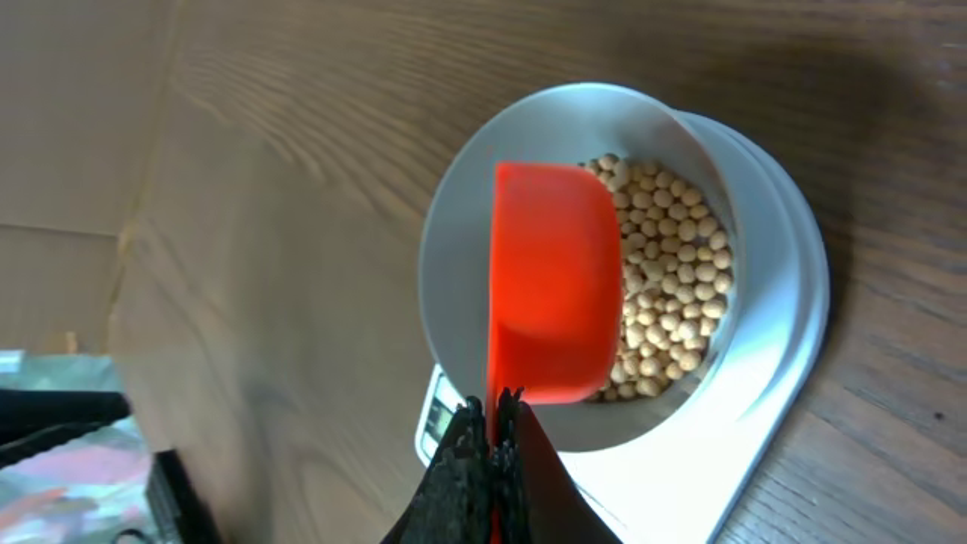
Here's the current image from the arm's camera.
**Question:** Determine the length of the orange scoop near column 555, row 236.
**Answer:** around 53 mm

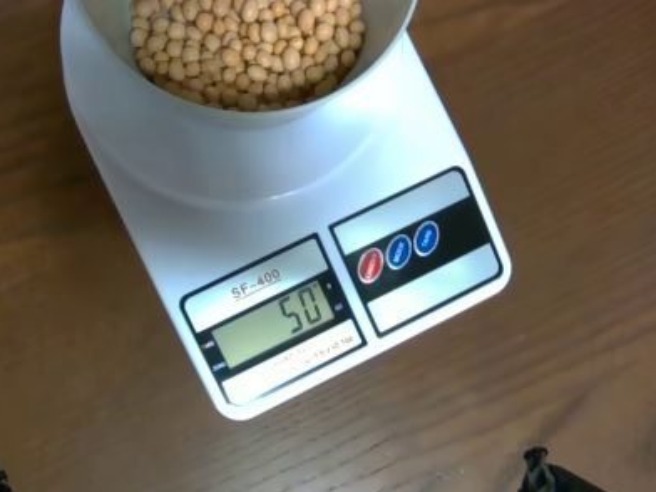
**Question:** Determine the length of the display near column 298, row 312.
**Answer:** around 51 mm

